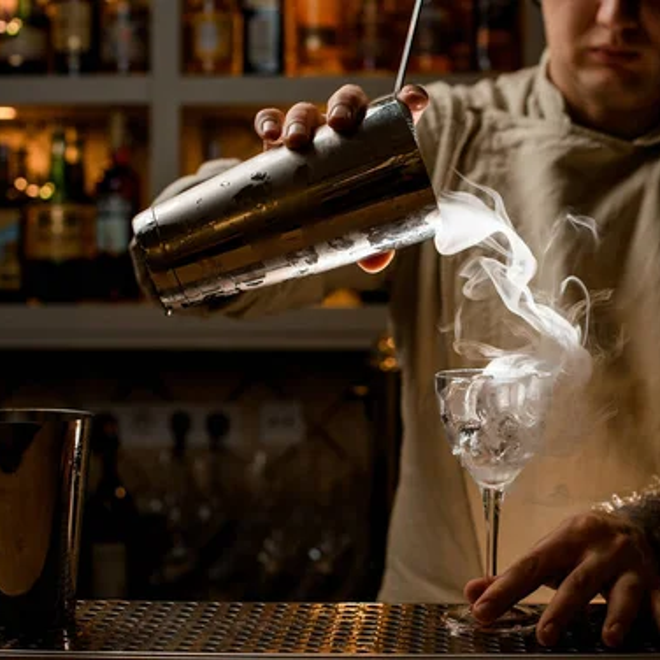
3D dist the light linen shirt seen at (659, 315) to the stainless steel cocktail shaker seen at (294, 213): 0.50 m
estimated depth of the stemmed wine glass: 1.30 m
the light linen shirt distance to camera: 1.65 m
the stainless steel cocktail shaker seen at (294, 213) depth from viewpoint: 1.24 m
the stemmed wine glass seen at (492, 457) → the surface at (615, 552) length: 0.11 m
farther from viewpoint the surface at (492, 125) vs the surface at (615, 552): the surface at (492, 125)
the surface at (492, 125)–the surface at (4, 255) distance: 0.75 m
distance camera to the surface at (4, 255): 2.18 m
